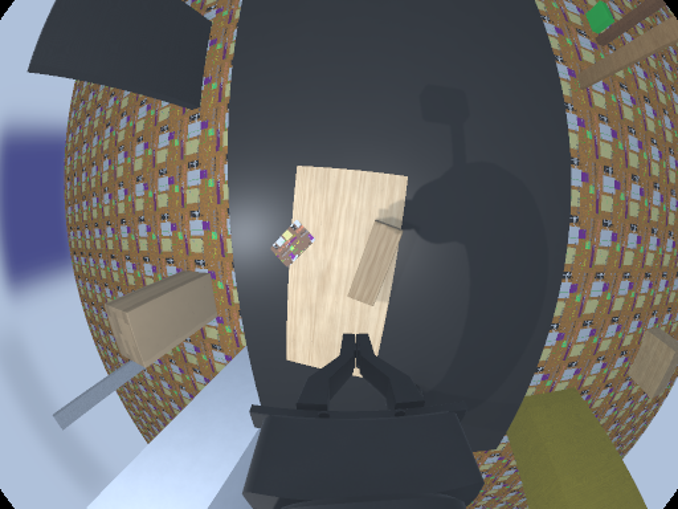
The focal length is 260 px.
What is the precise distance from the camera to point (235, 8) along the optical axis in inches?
48.05

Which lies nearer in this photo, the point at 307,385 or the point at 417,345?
the point at 307,385

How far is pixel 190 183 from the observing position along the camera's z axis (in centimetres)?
160.0

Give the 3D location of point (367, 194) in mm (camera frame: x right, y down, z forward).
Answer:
(51, -108, 451)

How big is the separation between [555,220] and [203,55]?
7.346 ft

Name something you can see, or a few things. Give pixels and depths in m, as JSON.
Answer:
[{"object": "card", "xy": [293, 243], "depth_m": 0.501}, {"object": "block", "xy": [375, 263], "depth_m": 0.447}]

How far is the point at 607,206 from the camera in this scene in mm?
1015

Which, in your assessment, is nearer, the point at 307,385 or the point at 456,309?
the point at 307,385

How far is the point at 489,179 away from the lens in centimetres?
39.7

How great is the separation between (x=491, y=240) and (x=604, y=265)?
5.590ft

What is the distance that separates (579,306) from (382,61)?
1.926m

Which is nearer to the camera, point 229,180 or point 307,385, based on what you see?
point 307,385

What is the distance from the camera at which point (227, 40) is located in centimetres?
130.0

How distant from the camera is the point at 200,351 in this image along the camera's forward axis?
1.950m

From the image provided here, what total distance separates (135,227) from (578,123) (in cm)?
353.7

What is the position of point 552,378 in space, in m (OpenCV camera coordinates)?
(1.664, 0.964, 1.337)

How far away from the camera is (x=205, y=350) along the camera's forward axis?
6.322 feet

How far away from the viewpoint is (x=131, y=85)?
33.74 inches
